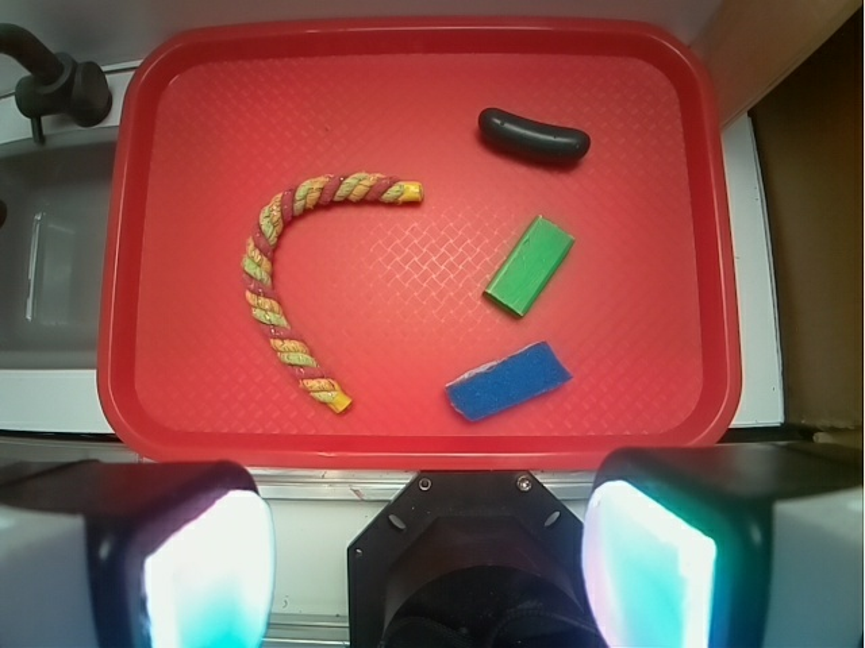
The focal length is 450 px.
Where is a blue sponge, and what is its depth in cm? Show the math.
Position in the image: (510, 381)
Edge pixels: (452, 406), (558, 361)
Span in the image = sqrt((558 - 452)^2 + (406 - 361)^2) = 115 px
Actual span ≈ 7.1 cm
Distance from the camera = focal length * actual span / span in the image = 450 * 7.1 / 115 = 27.8 cm
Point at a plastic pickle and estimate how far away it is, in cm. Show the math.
Position in the image: (535, 138)
Edge pixels: (478, 123), (587, 151)
Span in the image = sqrt((587 - 478)^2 + (151 - 123)^2) = 113 px
Actual span ≈ 7.4 cm
Distance from the camera = focal length * actual span / span in the image = 450 * 7.4 / 113 = 29.5 cm
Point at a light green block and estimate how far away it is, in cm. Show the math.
Position in the image: (529, 266)
Edge pixels: (502, 306), (557, 227)
Span in the image = sqrt((557 - 502)^2 + (306 - 227)^2) = 96 px
Actual span ≈ 6.1 cm
Distance from the camera = focal length * actual span / span in the image = 450 * 6.1 / 96 = 28.6 cm
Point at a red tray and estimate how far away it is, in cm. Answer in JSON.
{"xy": [406, 30], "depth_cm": 30.0}
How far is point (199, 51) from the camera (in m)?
0.306
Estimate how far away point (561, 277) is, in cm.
29.3
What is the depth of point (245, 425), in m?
0.287
